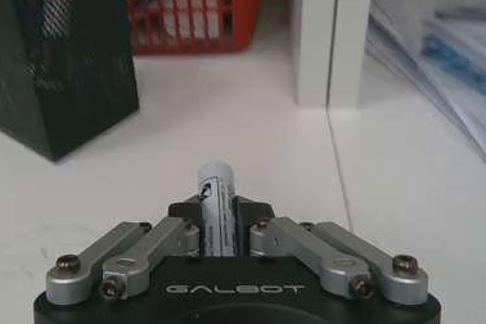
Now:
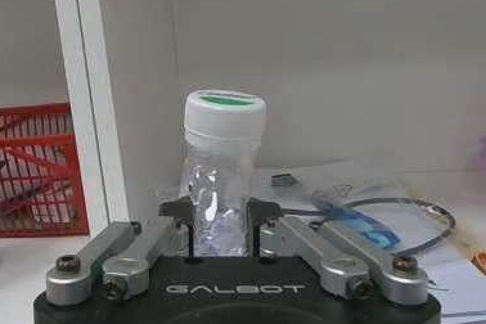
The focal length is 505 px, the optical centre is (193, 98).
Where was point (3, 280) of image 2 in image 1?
[160, 115]
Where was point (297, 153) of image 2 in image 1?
out of view
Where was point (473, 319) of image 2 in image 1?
out of view
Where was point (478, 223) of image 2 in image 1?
out of view
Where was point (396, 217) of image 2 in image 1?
out of view
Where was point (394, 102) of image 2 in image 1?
out of view
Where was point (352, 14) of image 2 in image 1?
out of view
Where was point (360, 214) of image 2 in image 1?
out of view
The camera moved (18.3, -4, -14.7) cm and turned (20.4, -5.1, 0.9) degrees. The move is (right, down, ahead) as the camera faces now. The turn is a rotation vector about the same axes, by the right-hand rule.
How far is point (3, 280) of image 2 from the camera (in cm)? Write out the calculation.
Match in image 1: (160, 115)
Lens distortion: small
Corrected for the turn = (160, 115) rotated by (-20.4, 5.1, -0.9) degrees = (206, 306)
Disparity in x = 206 − 3 = 203 px
Pixels from centre = 206 − 193 = 13 px
Depth = (focal length × move right − pixels from centre × move ahead) ÷ disparity = (505 × 18.3 − 13 × (-14.7)) ÷ 203 = (9241.5 − (-191.1)) ÷ 203 = 9432.6 ÷ 203 = 46.5 cm
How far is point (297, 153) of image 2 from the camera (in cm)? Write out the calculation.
Match in image 1: out of view, so can't triangulate
Depth ≈ 64.2 cm
